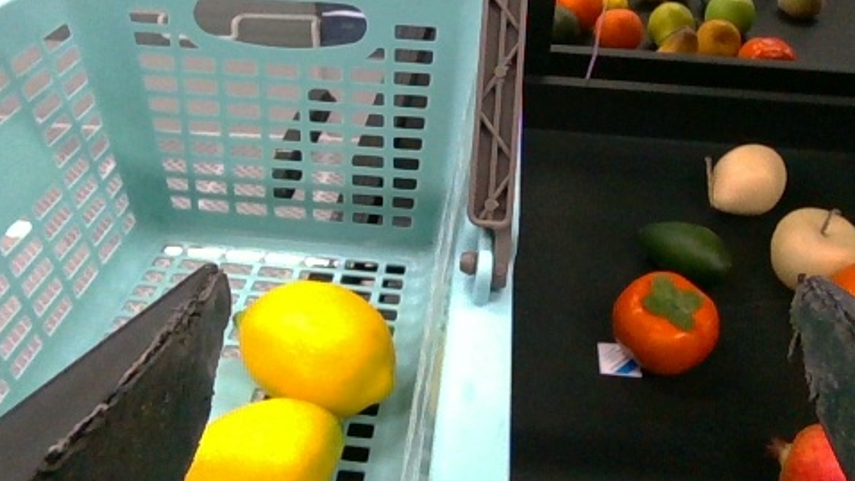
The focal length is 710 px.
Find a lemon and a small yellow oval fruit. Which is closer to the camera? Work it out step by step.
Lemon: pixel (317, 344), depth ≈ 35.7 cm
Small yellow oval fruit: pixel (746, 177), depth ≈ 78.8 cm
Depths: 35.7 < 78.8
Answer: lemon
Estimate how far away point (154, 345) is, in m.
0.081
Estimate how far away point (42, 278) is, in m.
0.394
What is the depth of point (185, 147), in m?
0.472
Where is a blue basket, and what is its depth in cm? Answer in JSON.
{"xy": [83, 145], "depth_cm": 43.1}
